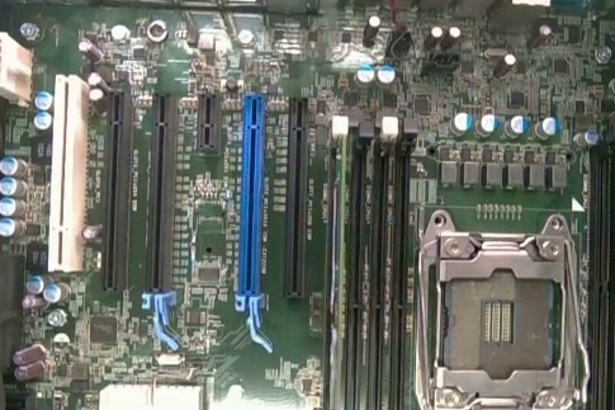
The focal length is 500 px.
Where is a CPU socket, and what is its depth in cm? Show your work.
Pixel: (501, 349)
Edges: (417, 321), (580, 321)
Size in pixels = 580 − 417 = 163 px
Actual size ≈ 7.8 cm
Distance from the camera = focal length × actual size ÷ size in pixels = 500 × 7.8 ÷ 163 = 23.9 cm
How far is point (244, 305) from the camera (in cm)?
21.9
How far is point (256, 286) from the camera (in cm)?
22.6
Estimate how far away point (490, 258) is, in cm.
22.8
